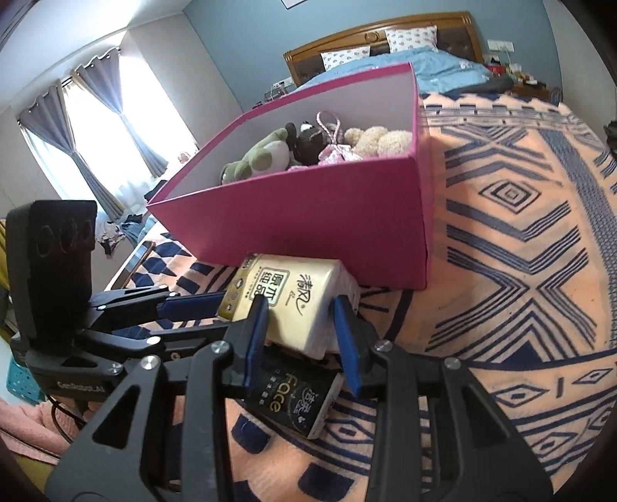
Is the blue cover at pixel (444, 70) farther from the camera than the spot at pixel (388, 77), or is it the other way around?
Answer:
blue cover at pixel (444, 70)
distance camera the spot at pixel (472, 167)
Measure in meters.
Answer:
0.195
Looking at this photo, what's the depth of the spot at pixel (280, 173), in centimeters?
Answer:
11.7
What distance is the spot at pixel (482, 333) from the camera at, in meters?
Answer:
0.107
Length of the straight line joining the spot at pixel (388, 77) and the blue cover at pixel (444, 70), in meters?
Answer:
1.283
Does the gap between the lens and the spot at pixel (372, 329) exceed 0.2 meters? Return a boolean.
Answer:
False
